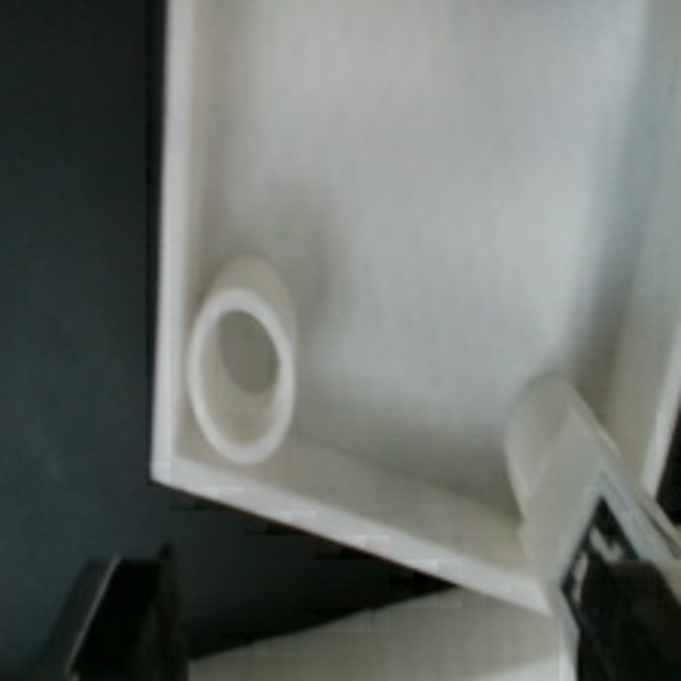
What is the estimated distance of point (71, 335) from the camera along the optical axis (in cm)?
17.7

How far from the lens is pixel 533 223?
172mm

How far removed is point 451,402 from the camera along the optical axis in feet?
0.598

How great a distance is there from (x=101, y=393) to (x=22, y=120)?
5.9 centimetres

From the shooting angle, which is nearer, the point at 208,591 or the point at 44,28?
the point at 44,28

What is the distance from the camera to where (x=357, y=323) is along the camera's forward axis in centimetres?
17.6

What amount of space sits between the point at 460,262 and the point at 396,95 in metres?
0.041

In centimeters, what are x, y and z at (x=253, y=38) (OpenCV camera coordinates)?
(-3.0, -5.5, 15.8)

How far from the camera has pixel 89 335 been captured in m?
0.177

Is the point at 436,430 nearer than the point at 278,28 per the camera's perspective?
No

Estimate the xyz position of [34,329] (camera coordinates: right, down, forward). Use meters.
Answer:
(-0.113, -0.001, 0.176)

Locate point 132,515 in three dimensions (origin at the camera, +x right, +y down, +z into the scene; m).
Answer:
(-0.085, 0.040, 0.191)

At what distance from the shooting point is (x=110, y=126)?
16.4 centimetres

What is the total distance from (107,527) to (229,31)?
4.69 inches

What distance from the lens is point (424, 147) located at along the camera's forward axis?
6.51 inches

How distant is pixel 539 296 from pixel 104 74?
0.158 m

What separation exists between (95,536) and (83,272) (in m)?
0.062

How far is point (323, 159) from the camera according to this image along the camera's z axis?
0.541 feet

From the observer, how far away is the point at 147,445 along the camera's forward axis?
185 mm

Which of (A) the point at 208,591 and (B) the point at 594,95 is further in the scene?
(A) the point at 208,591

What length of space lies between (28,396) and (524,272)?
18.6 centimetres
